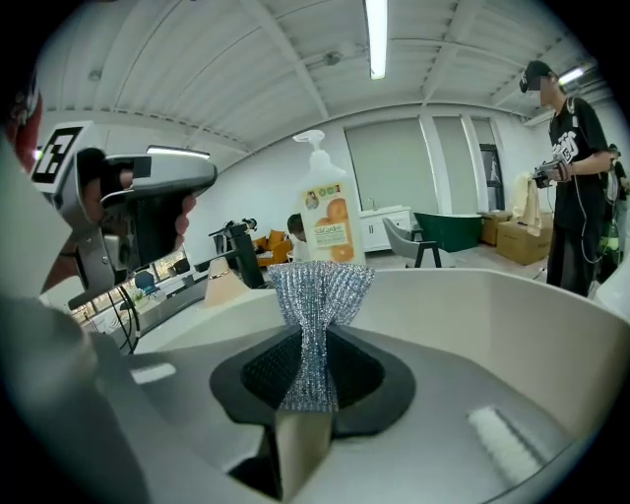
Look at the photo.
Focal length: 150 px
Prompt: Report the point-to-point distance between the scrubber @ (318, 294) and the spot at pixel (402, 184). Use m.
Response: 3.15

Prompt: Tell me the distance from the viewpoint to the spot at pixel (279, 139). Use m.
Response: 2.56

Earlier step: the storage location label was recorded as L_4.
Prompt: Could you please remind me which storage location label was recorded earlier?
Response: The storage location label recorded earlier was L_4.

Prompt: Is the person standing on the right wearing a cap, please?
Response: Yes, the person on the right is wearing a dark cap.

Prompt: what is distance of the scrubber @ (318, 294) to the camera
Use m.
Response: 0.10

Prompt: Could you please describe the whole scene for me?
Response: The view is a fisheye image of a bright indoor room with white walls and a ribbed white ceiling. In the foreground, a silvery, sparkly mesh item is at the gripper, with a pale basin-like surface around it and a pump bottle behind. A person in dark clothes stands on the right, and a hand-held device is visible on the left.

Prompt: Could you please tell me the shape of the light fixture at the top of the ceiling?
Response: It is a long, narrow, straight strip.

